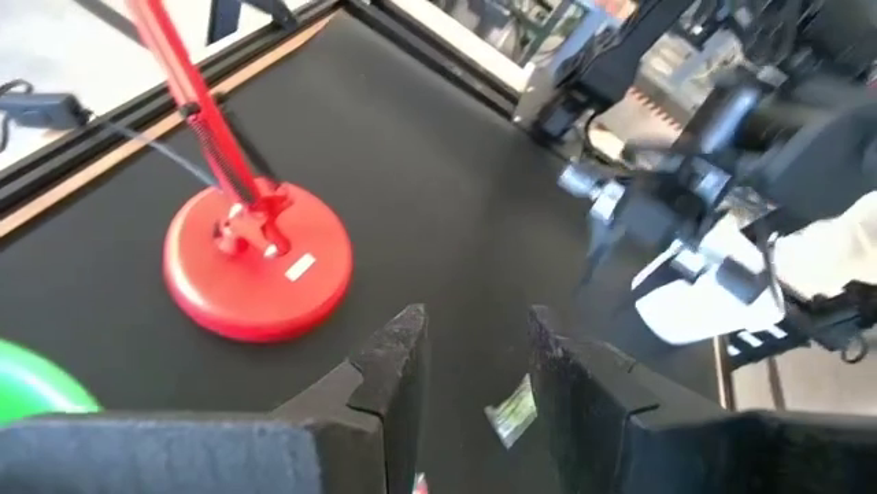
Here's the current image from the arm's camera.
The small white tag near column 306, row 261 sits 29.4 cm from the gripper's fingertips.
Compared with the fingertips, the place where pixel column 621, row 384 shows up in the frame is lower.
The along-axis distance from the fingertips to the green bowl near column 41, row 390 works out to 4.6 cm.
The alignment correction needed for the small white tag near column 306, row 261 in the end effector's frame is 12.5 cm left and 8.1 cm down.
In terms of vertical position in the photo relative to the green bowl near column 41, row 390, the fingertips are further up.
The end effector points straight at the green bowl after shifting 16.7 cm left and 5.5 cm down.
